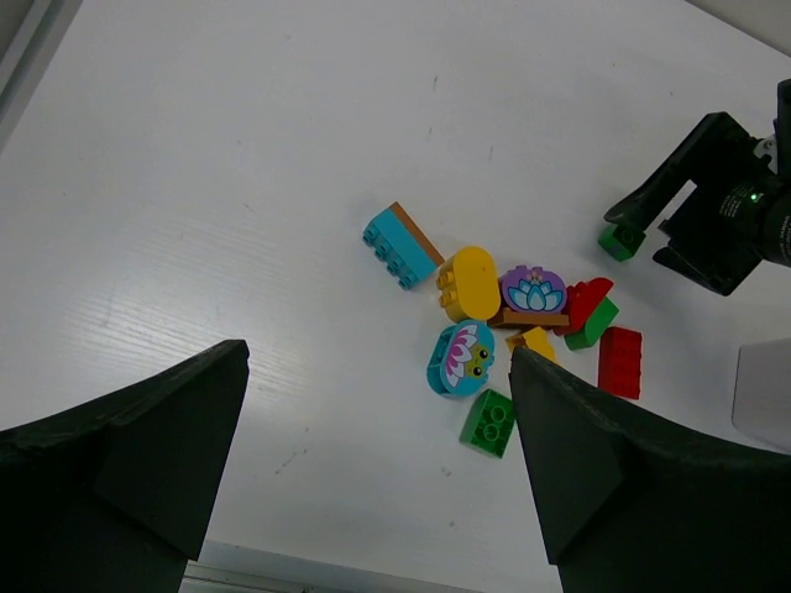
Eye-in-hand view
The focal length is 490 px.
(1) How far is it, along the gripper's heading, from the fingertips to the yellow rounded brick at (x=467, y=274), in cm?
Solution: 18.7 cm
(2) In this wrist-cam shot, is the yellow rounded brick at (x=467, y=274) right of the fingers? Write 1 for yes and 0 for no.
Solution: 1
